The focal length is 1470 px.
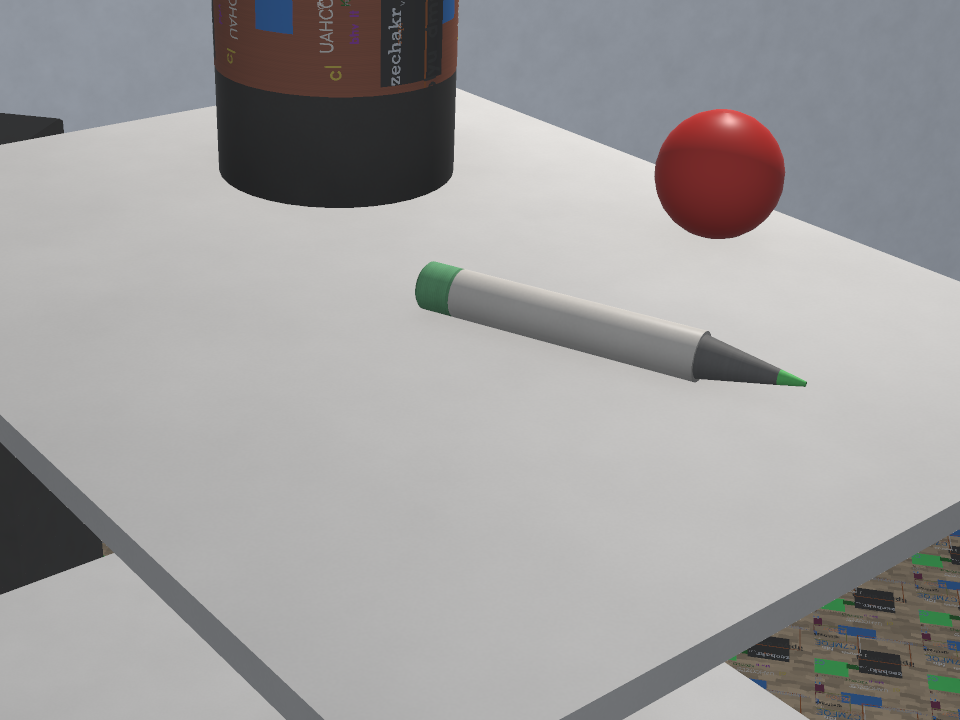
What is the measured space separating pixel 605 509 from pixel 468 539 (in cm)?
3.5

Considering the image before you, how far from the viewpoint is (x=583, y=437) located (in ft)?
1.24

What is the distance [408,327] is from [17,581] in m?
2.20

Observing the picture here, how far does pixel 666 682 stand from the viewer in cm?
30.0

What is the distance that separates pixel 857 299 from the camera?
46.2 centimetres

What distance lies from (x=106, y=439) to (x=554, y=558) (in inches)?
4.70

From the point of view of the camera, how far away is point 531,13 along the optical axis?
3008 mm

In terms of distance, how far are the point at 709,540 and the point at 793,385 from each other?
7.3 cm

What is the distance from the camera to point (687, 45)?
316.1 centimetres

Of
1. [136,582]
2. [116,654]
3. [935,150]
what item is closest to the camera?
[116,654]

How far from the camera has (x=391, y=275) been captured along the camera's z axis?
466mm

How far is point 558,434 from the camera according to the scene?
37.8 centimetres

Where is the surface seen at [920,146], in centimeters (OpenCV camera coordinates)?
(104.5, -50.7, 348.9)

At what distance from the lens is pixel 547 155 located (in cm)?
57.7

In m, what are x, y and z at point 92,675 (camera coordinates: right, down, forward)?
(-0.157, 0.127, 0.594)

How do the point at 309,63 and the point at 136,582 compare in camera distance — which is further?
the point at 136,582

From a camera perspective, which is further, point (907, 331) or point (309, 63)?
point (309, 63)
